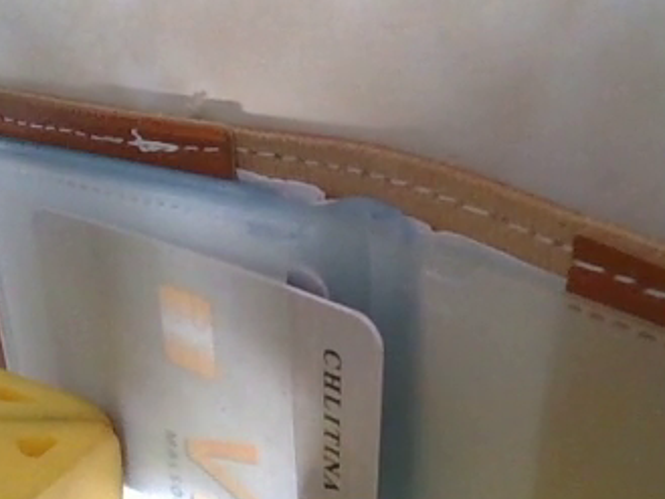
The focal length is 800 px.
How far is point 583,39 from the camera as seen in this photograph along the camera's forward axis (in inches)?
2.75

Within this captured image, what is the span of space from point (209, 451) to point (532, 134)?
55 millimetres

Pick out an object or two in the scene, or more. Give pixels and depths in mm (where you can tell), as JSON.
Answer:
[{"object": "clear sleeves", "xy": [459, 338]}, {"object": "pale credit card", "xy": [279, 398], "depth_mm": 90}]

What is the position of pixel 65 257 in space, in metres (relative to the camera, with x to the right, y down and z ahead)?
(-0.035, 0.001, 0.106)

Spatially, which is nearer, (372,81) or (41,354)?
(372,81)

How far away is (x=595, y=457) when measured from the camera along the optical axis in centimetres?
7.4

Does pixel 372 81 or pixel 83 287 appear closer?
pixel 372 81

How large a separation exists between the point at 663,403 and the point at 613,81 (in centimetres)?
2.9

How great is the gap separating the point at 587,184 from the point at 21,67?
7.7 centimetres

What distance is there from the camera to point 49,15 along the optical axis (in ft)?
0.336

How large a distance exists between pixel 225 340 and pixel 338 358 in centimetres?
1.6

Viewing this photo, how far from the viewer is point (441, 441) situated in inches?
3.31

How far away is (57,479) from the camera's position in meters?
0.091

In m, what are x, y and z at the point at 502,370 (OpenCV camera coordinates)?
(0.017, 0.012, 0.078)

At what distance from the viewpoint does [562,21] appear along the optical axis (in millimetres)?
70

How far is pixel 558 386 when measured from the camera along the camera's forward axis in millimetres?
75

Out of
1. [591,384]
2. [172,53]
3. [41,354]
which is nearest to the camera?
[591,384]

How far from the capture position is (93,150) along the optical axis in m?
0.102
